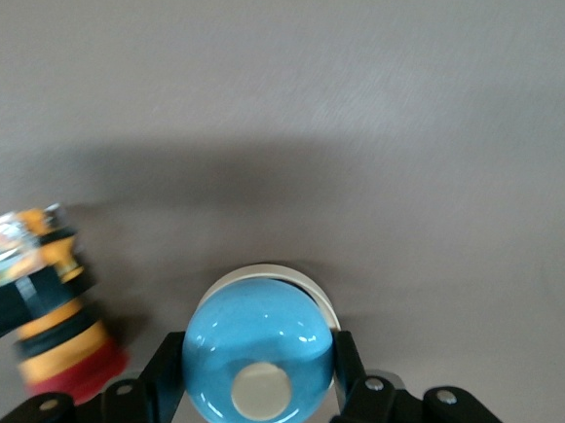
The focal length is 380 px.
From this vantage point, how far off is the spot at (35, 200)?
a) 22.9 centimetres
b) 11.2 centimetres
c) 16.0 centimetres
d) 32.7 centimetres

c) 16.0 centimetres

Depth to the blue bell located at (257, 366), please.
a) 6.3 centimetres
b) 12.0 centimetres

b) 12.0 centimetres

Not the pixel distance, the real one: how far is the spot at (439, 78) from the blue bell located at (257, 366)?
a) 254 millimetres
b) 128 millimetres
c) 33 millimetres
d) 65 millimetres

b) 128 millimetres

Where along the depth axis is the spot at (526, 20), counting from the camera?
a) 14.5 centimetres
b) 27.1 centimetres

a) 14.5 centimetres

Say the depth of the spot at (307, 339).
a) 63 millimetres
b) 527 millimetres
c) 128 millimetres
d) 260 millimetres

c) 128 millimetres

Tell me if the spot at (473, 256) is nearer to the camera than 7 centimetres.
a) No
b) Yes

a) No

